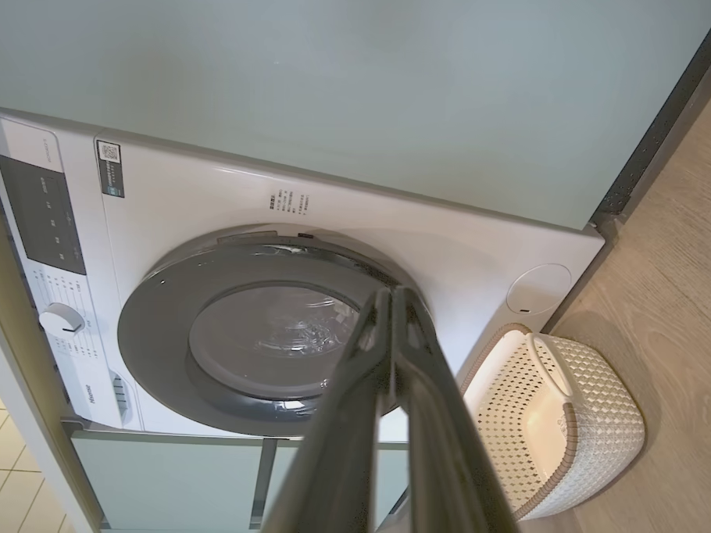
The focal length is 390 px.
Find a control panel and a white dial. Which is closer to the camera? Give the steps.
Control panel: pixel (43, 212), depth ≈ 44.2 cm
White dial: pixel (62, 320), depth ≈ 51.9 cm
Comparison: 44.2 < 51.9
Answer: control panel
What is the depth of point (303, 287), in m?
0.540
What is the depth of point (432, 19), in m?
0.385
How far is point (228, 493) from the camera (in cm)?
91.2
